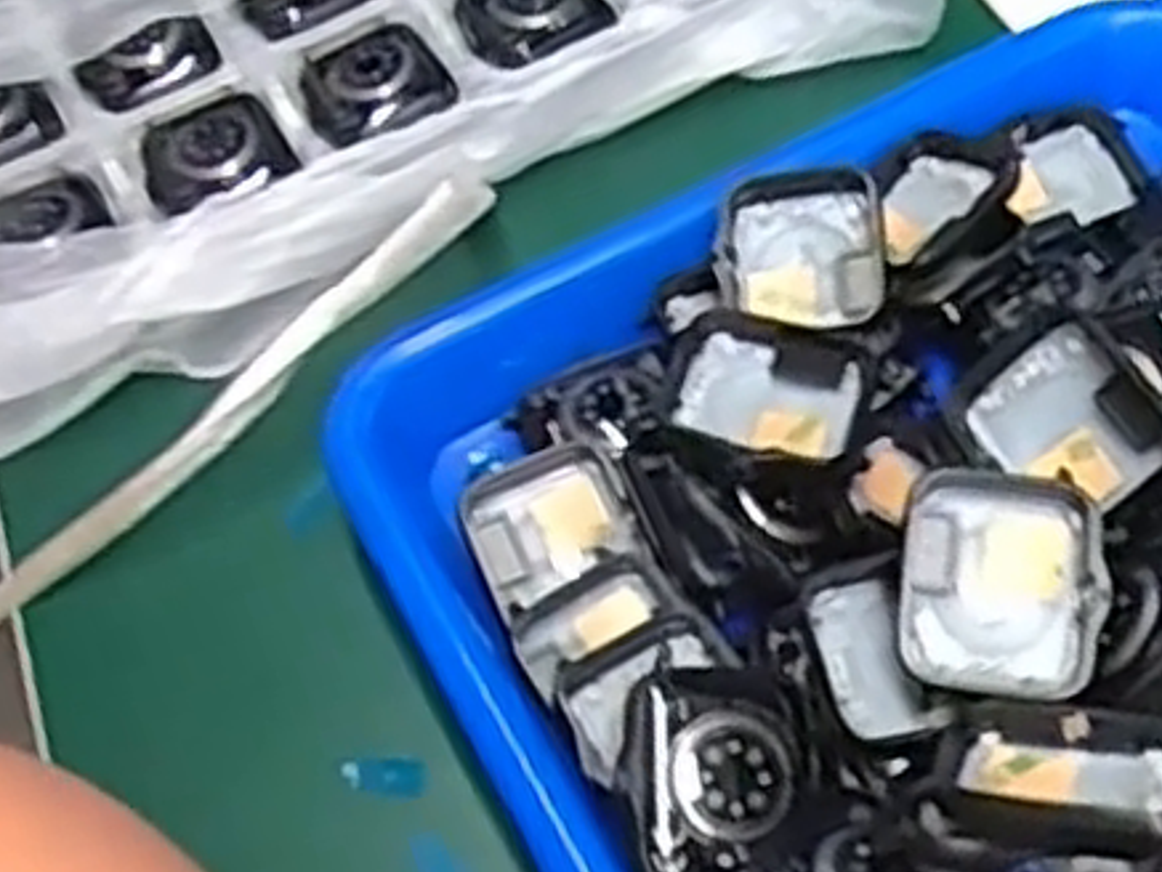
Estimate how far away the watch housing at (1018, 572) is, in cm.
32.3
